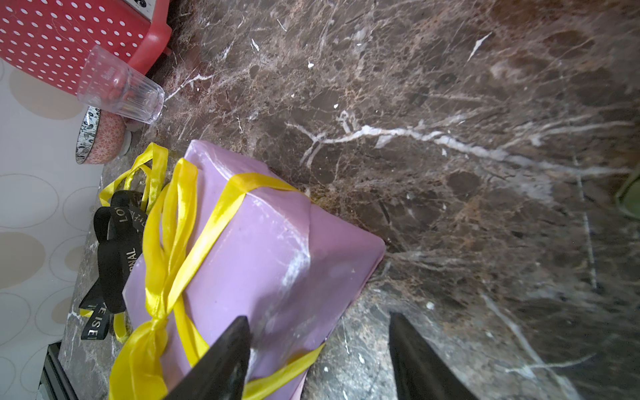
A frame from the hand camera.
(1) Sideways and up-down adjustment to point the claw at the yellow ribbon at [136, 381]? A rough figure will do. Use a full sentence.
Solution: To aim the arm at the yellow ribbon at [136, 381], jog it 4 in to the left and 1 in down.
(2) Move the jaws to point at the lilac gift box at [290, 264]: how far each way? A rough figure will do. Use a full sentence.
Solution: To face the lilac gift box head-on, the hand should translate 0 in to the left and 1 in up.
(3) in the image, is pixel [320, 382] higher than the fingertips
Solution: No.
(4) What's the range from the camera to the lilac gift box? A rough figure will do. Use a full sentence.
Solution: The z-distance from the camera to the lilac gift box is 4 in.
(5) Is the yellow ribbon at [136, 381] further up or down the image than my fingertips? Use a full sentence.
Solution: In the image, the yellow ribbon at [136, 381] appears further down.
